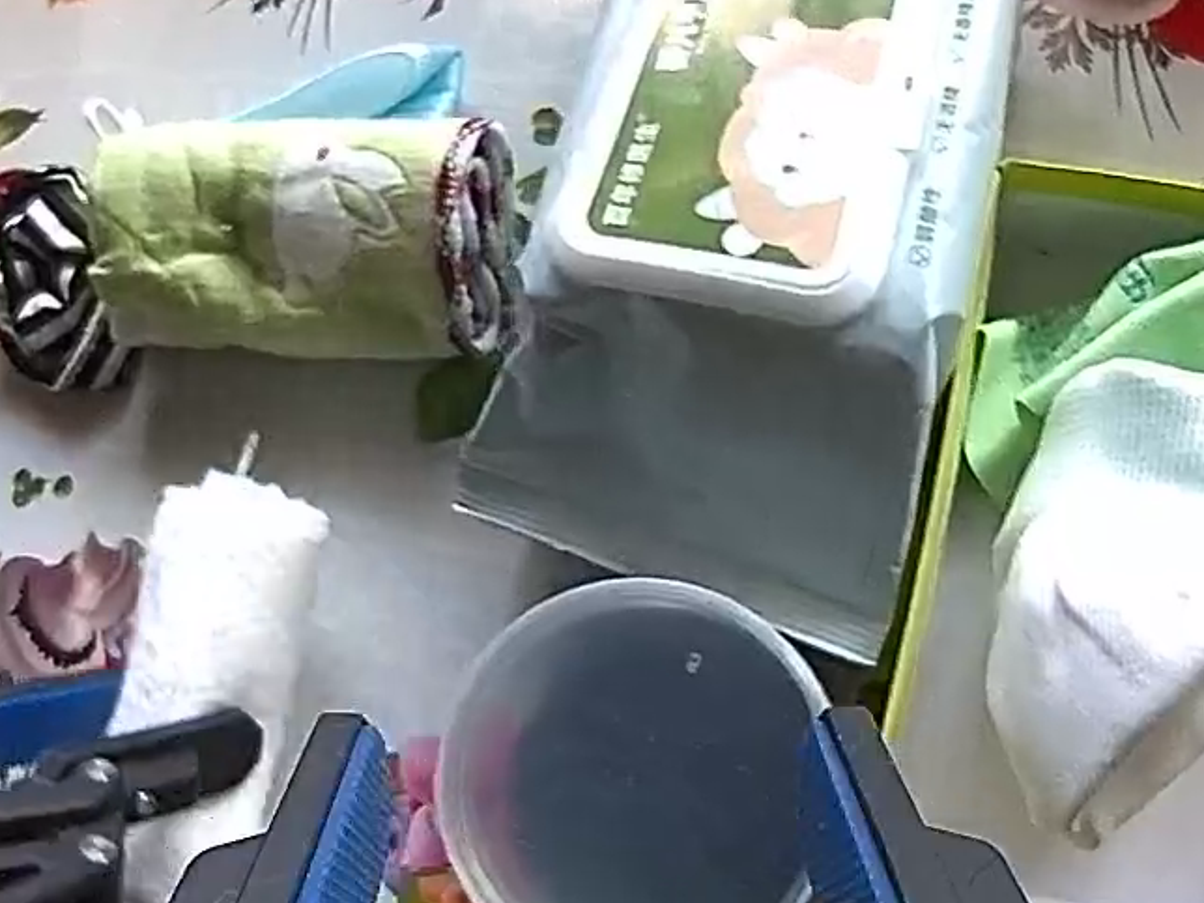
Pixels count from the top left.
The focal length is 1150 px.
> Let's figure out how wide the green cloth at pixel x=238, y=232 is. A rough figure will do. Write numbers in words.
Fifty-eight millimetres.
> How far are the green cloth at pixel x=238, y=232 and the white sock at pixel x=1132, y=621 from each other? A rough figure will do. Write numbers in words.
Two hundred nineteen millimetres.
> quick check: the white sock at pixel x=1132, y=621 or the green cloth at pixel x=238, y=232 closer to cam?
The white sock.
